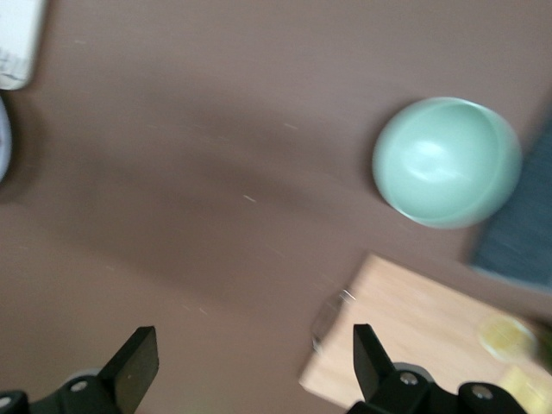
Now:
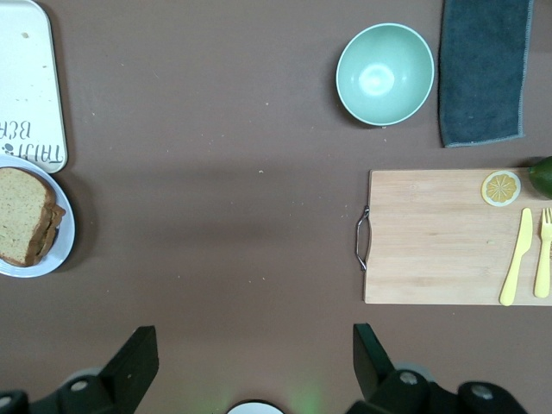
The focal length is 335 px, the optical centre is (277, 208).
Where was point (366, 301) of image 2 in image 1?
[301, 382]
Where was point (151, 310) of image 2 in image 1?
[63, 287]
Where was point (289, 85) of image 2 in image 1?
[324, 117]
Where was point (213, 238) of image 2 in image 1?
[164, 244]
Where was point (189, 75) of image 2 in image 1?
[213, 49]
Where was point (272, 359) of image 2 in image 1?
[176, 392]
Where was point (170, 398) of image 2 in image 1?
[49, 383]
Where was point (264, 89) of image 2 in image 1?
[294, 107]
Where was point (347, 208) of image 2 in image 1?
[326, 279]
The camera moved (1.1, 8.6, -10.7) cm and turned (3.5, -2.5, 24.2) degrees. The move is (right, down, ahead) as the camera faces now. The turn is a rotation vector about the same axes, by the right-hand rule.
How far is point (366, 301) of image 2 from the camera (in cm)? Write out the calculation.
Match in image 1: (301, 382)
Lens distortion: small
Without the rotation = (301, 382) rotated by (-3.5, 2.5, -24.2) degrees = (393, 380)
Parallax in y = 380 - 301 = 79 px
Pixels from centre = 380 - 208 = 172 px
Depth = (focal length * move down - pixels from centre * move ahead) / parallax = (335 * 8.6 - 172 * (-10.7)) / 79 = (2881 - (-1840.4)) / 79 = 4721.4 / 79 = 59.8 cm
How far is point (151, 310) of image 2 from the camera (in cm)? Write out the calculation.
Match in image 1: (63, 287)
Lens distortion: small
Without the rotation = (63, 287) rotated by (-3.5, 2.5, -24.2) degrees = (133, 385)
Parallax in y = 385 - 310 = 75 px
Pixels from centre = 385 - 208 = 177 px
Depth = (focal length * move down - pixels from centre * move ahead) / parallax = (335 * 8.6 - 177 * (-10.7)) / 75 = (2881 - (-1893.9)) / 75 = 4774.9 / 75 = 63.7 cm
